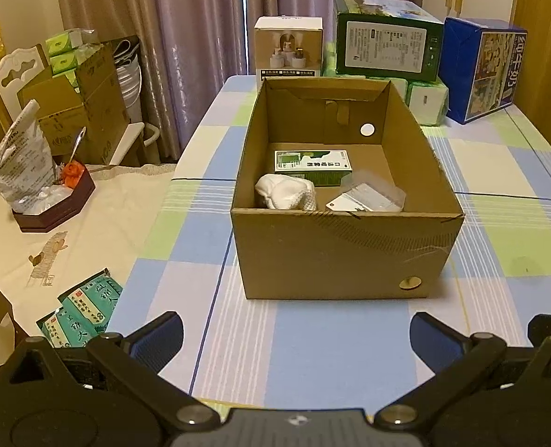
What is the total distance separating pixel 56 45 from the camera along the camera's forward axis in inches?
42.85

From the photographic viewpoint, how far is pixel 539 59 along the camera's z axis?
69.2cm

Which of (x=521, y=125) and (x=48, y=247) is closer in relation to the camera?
(x=521, y=125)

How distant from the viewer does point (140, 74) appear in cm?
148.8

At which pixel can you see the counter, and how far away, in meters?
(516, 233), 0.437 meters

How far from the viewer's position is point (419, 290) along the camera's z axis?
1.185 ft

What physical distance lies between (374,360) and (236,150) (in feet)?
1.407

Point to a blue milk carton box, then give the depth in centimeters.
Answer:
(484,68), 59.0 centimeters

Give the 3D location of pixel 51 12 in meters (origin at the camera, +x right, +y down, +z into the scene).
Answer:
(-1.264, -1.165, 1.359)

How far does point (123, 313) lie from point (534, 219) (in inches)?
24.50

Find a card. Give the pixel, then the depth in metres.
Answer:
(365,201), 0.460 metres

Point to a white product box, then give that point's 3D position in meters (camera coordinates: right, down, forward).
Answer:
[288, 47], at (0.021, -0.346, 0.624)

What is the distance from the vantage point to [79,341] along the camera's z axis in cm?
61.9

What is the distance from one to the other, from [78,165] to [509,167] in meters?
1.184

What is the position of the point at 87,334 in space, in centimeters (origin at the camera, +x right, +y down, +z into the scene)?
(-39.6, 22.8, 62.7)

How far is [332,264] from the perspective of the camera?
1.098ft

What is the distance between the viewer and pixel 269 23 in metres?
0.623

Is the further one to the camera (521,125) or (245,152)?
(521,125)

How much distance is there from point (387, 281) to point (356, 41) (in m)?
0.459

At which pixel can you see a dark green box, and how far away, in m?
(386, 45), 0.567 m

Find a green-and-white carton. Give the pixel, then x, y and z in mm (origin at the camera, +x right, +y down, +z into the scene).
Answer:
(312, 164), at (55, -88, 516)

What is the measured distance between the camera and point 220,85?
66.66 inches

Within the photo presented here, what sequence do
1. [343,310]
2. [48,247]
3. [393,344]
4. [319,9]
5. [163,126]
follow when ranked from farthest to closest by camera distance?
[163,126] → [319,9] → [48,247] → [343,310] → [393,344]
